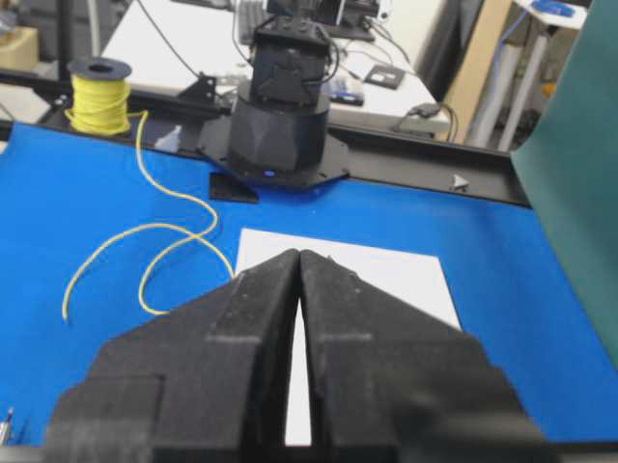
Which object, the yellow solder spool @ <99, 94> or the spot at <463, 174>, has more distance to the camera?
The spot at <463, 174>.

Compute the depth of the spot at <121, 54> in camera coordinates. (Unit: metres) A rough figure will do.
Approx. 1.04 m.

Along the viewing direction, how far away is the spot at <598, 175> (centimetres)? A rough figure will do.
Approx. 51 cm.

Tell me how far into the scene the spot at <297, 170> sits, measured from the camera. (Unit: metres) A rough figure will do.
Approx. 0.60 m.

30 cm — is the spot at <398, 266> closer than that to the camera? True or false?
False.

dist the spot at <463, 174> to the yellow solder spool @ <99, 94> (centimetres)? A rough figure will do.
Approx. 42 cm.

